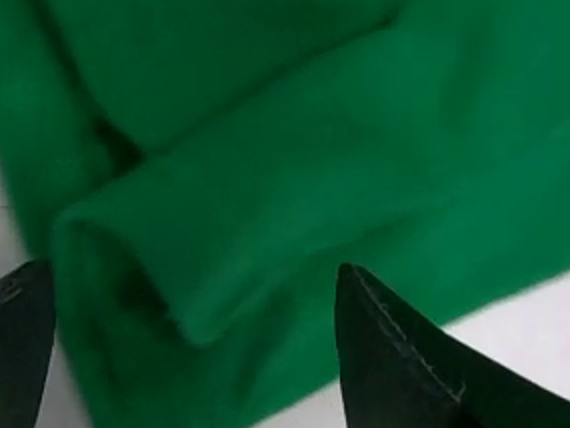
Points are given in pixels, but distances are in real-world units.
Tell me the distance between point (385, 47) and point (45, 319).
Answer: Approximately 9.3 cm.
Distance from point (431, 231) to point (237, 57)?
Answer: Approximately 7.3 cm.
Is point (229, 107) nearer to the camera than point (45, 319), or the other way round?
Answer: Point (45, 319).
how far is point (67, 315) from point (413, 235) in real life
Answer: Approximately 8.8 cm.
